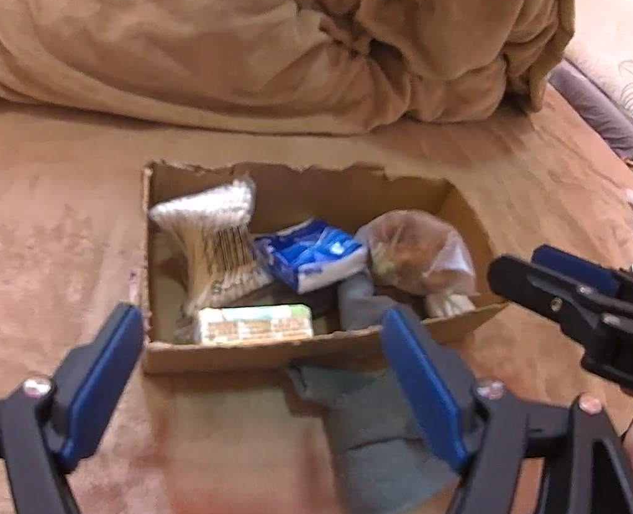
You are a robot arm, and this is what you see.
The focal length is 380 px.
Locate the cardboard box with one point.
[313, 350]

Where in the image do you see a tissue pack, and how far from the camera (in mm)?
[257, 325], 202mm

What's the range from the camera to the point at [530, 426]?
About 75mm.

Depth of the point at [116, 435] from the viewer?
About 183mm.

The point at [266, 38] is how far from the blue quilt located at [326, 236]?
Not in this picture.

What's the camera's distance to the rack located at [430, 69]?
No rack visible.

